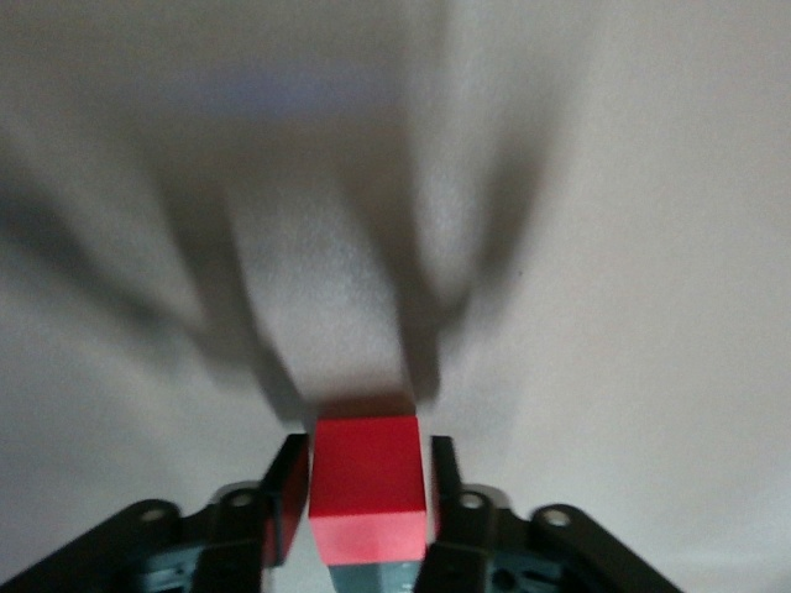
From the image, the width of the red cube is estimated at 3.3 centimetres.
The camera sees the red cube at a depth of 13.4 centimetres.
